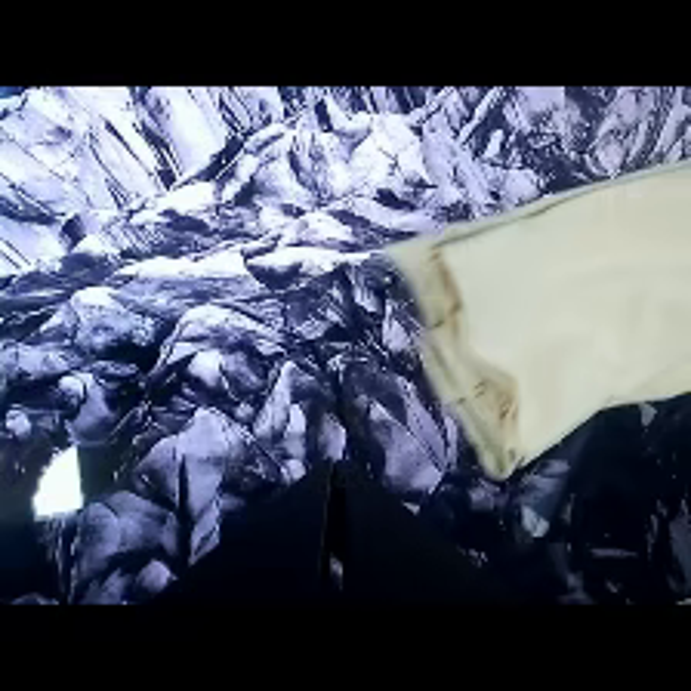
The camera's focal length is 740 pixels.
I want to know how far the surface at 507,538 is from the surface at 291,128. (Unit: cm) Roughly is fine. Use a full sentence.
The distance separating the surface at 507,538 and the surface at 291,128 is roughly 32 cm.
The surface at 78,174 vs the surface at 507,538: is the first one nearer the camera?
Yes
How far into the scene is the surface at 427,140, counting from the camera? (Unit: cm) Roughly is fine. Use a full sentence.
The scene depth at the surface at 427,140 is 51 cm.
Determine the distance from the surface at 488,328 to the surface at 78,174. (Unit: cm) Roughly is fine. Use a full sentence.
The Euclidean distance from the surface at 488,328 to the surface at 78,174 measures 28 cm.
